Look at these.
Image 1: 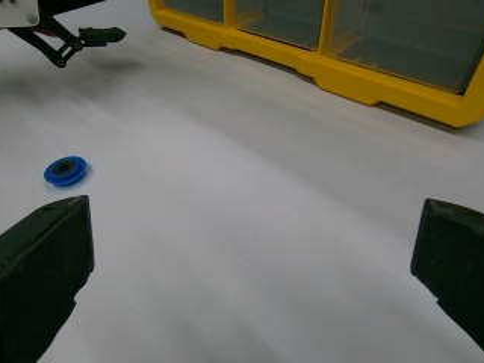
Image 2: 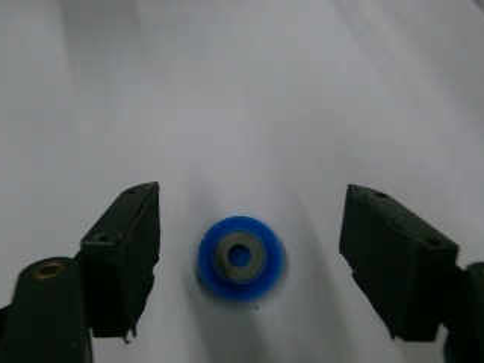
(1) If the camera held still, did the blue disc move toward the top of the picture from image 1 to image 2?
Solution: No.
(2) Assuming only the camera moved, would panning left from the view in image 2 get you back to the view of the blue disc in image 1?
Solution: No.
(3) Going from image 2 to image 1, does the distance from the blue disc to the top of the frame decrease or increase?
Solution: Decrease.
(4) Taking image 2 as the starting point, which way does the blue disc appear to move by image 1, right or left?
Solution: Left.
